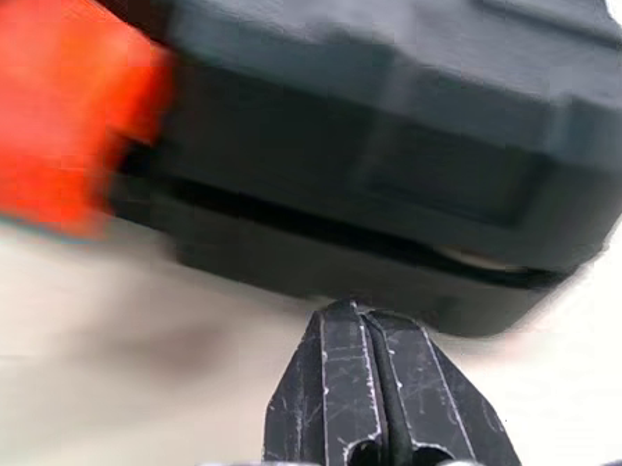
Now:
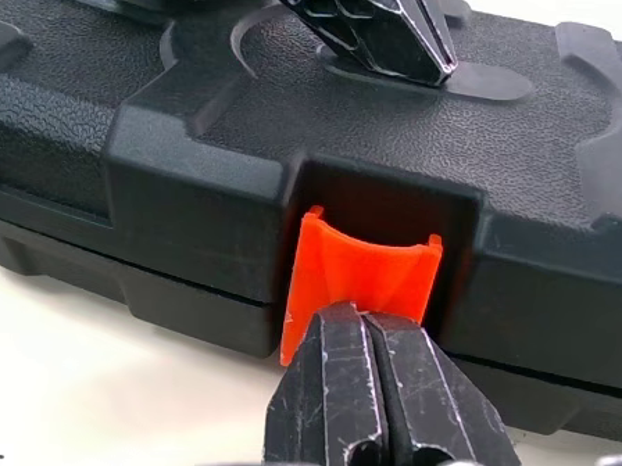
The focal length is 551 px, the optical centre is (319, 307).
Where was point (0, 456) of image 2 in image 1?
out of view
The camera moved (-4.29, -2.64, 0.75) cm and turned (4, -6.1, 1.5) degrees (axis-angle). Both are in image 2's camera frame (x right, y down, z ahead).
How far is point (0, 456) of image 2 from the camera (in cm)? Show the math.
In image 1: out of view, so can't triangulate
Estimated depth ≈ 12.6 cm
